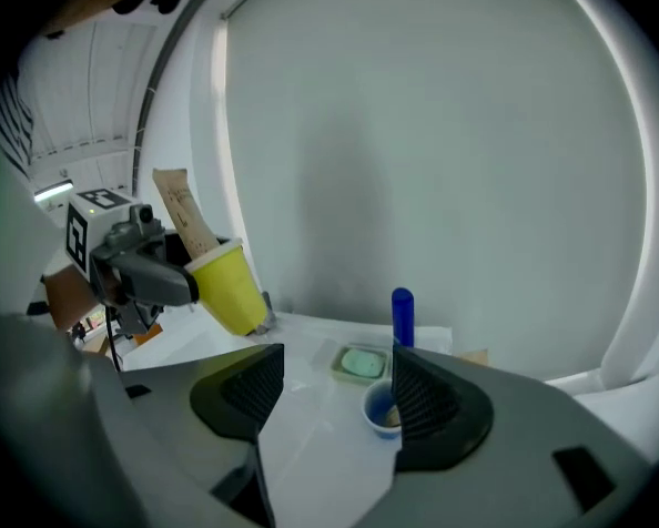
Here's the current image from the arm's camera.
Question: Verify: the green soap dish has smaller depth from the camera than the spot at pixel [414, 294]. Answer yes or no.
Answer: Yes.

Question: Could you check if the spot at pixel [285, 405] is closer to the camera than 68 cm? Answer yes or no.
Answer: Yes.

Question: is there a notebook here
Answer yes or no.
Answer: No.

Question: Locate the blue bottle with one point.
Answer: [403, 312]

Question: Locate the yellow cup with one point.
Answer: [227, 288]

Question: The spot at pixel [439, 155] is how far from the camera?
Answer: About 29.4 cm.

